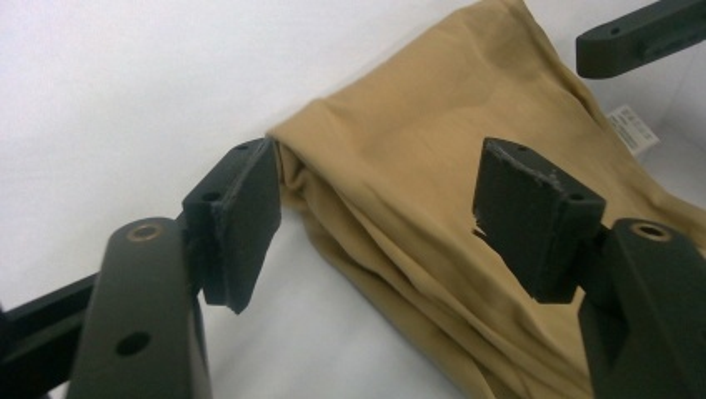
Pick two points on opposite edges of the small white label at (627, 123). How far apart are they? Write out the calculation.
Physical size ≈ 2.7 cm
Opposite edges: (617, 109), (647, 149)
Size in pixels = √((647 - 617)² + (149 - 109)²) = 50 px
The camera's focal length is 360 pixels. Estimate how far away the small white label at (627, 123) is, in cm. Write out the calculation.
Distance = focal length · physical size / size in pixels = 360 · 2.7 / 50 = 19.4 cm
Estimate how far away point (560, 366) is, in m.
0.123
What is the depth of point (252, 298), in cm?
13.6
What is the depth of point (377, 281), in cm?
14.6
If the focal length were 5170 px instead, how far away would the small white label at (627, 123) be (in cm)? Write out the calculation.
Distance = focal length · physical size / size in pixels = 5170 · 2.7 / 50 = 279.2 cm
